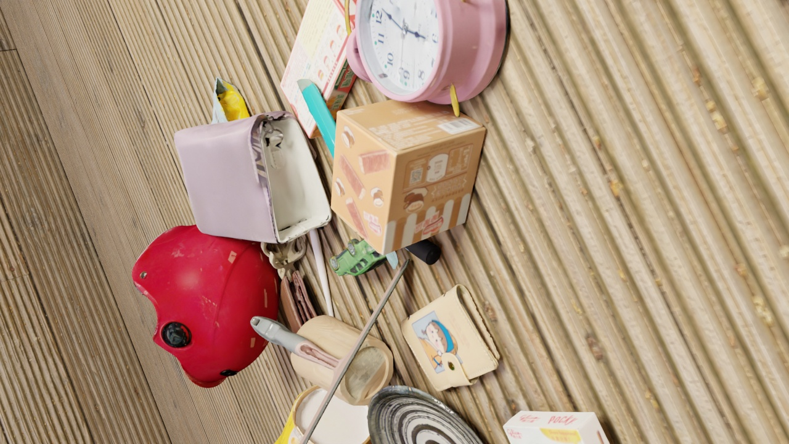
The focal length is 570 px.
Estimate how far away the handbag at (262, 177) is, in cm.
69.4
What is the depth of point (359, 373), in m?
0.647
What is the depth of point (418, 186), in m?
0.426
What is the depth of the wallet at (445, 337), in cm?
54.9
